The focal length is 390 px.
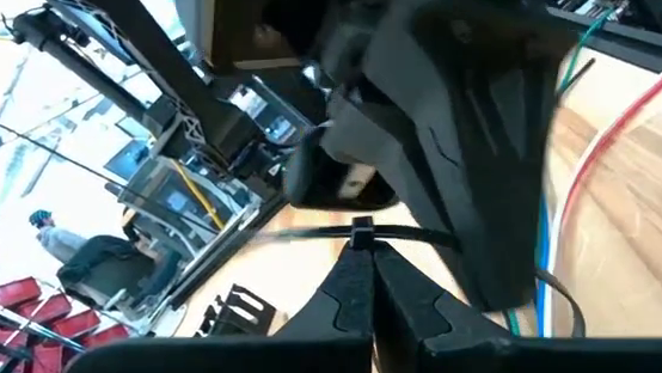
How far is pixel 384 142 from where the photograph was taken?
0.13 m

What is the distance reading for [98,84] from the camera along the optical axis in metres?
0.96

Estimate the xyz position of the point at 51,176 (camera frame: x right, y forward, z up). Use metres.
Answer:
(-2.492, 3.492, 0.090)

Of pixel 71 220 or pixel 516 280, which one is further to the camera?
pixel 71 220

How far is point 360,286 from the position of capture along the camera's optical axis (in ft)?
0.25

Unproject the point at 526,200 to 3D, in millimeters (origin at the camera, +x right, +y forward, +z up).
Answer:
(53, 103, -4)

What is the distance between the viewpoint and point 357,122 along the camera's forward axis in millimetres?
132

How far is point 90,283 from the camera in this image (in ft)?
9.88

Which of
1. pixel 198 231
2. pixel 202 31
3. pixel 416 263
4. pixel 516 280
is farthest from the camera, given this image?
pixel 198 231

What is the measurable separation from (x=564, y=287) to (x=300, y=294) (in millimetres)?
235

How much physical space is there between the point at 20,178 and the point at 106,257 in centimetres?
117.0

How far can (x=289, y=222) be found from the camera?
50.2 cm

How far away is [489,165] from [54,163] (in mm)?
4240

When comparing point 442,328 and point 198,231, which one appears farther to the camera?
point 198,231

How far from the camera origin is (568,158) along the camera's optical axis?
0.659ft

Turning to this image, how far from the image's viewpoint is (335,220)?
0.40 meters

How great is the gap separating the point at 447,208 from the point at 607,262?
94 mm

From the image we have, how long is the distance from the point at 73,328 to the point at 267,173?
3958 millimetres

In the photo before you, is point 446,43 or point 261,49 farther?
point 261,49

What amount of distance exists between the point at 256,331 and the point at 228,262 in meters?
0.29

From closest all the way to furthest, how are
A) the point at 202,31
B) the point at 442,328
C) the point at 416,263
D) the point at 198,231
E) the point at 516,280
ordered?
the point at 442,328 → the point at 516,280 → the point at 202,31 → the point at 416,263 → the point at 198,231

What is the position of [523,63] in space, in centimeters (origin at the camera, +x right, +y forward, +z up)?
(5.8, 11.5, 3.7)

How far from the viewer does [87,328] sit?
3.60 meters
